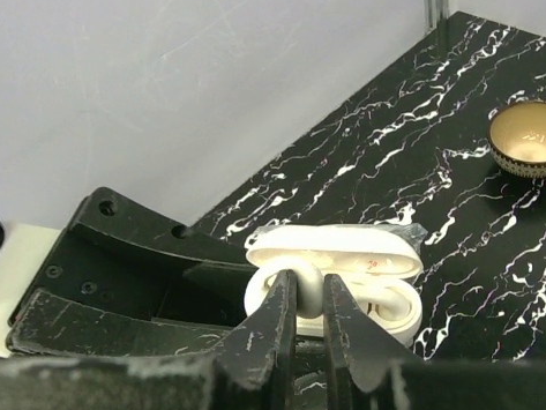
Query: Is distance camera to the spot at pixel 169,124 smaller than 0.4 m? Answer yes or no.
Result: no
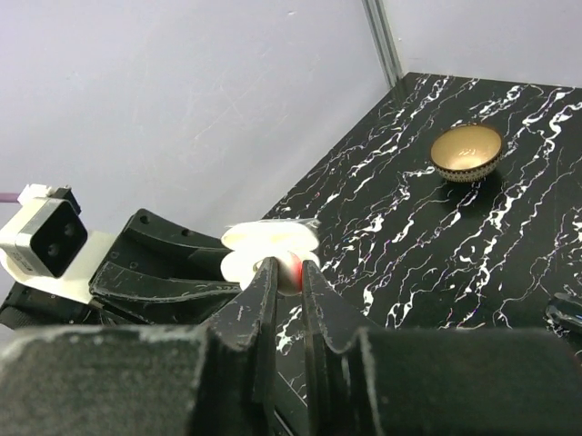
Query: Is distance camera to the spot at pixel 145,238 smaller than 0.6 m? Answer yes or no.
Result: yes
